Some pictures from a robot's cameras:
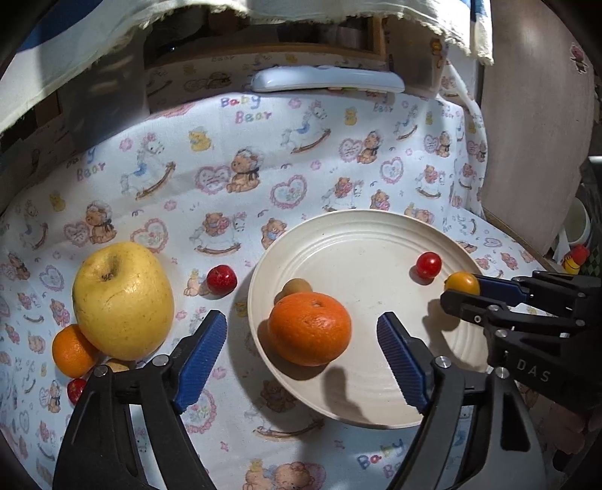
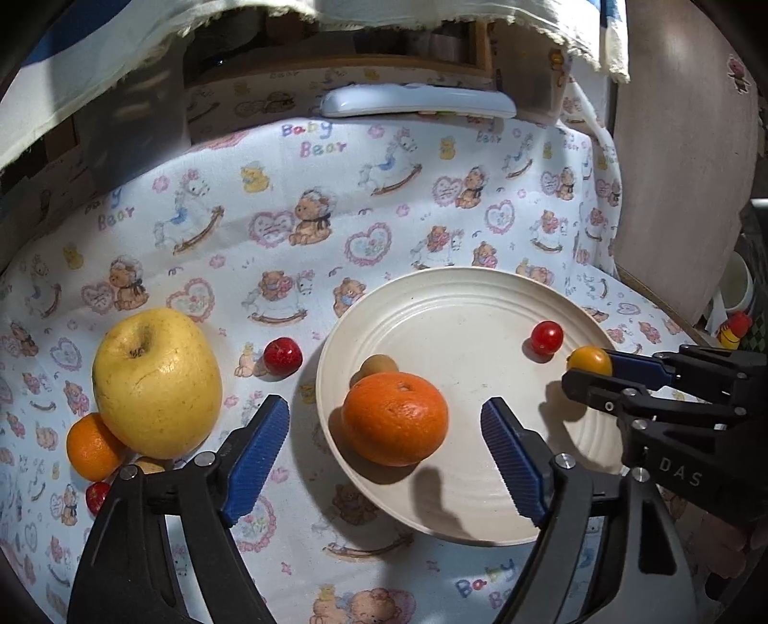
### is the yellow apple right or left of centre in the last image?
left

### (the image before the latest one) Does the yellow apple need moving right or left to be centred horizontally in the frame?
right

